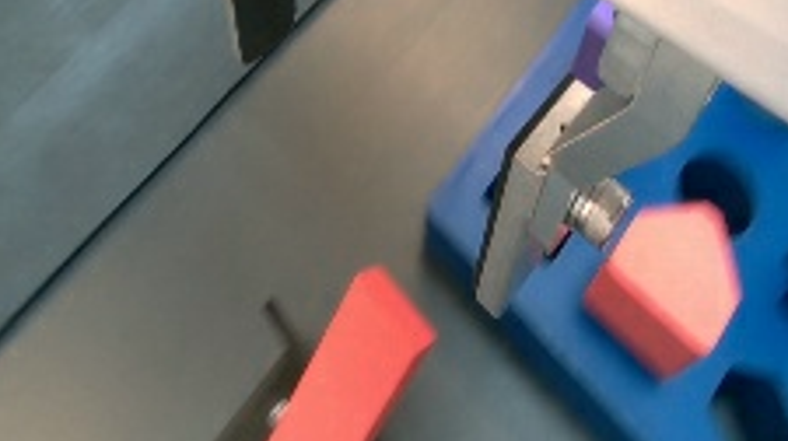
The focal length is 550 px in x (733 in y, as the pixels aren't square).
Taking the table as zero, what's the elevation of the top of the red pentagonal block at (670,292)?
10 cm
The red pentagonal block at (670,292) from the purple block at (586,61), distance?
12 cm
